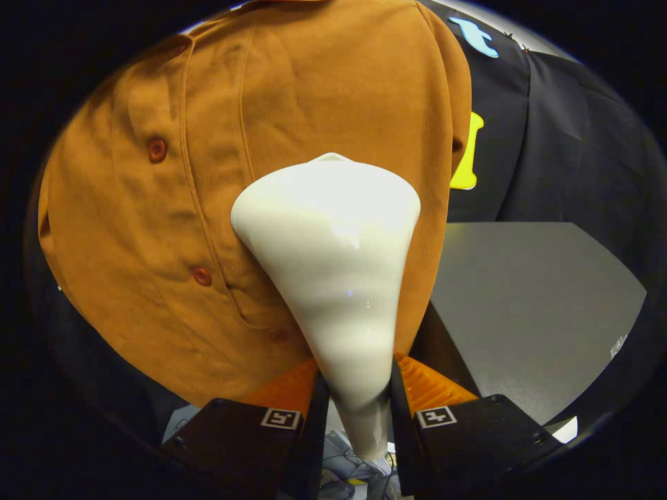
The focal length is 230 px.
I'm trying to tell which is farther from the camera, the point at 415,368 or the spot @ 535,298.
the spot @ 535,298
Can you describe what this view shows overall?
A gripper with two dark jaws is around the narrow end of a glossy white object that flares out at the other end. Behind it are a tan-orange buttoned garment, a flat grey surface and black fabric with colourful letter-like shapes. The view is a wide, rounded fisheye image.
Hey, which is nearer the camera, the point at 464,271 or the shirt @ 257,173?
the shirt @ 257,173
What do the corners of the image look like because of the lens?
Dark and black
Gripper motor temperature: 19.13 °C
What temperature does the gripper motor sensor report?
The gripper motor sensor reports 19.13 °C.
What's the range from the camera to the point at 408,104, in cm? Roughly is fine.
10 cm
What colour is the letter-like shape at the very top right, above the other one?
It is light blue.
